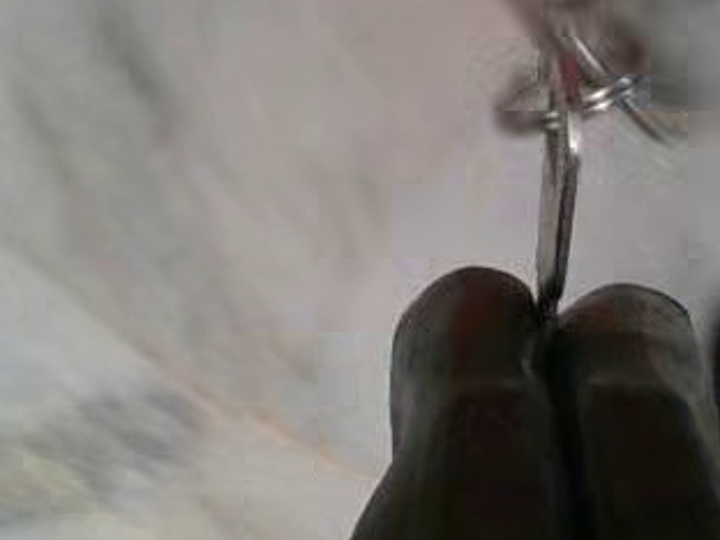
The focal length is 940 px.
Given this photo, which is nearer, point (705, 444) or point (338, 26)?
point (705, 444)

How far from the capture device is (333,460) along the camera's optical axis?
0.652 metres

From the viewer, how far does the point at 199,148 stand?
65.6cm

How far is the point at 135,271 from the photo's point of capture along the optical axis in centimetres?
67.2

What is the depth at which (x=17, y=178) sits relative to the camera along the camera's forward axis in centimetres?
68.6

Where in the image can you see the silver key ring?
(575, 98)

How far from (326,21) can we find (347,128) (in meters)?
0.071

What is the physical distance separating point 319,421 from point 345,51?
0.823 feet

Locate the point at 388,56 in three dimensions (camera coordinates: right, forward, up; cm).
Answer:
(2.0, 62.3, 14.1)

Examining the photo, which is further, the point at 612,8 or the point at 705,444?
the point at 612,8

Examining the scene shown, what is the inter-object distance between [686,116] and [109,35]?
0.393m

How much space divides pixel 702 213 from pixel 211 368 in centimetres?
35.0

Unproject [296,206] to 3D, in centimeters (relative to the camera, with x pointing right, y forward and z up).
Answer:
(-4.1, 64.5, 4.3)

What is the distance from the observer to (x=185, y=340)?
66.8 centimetres

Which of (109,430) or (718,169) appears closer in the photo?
(718,169)

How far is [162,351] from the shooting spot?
67.2 cm

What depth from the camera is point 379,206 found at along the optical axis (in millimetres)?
632

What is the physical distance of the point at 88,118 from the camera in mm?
672
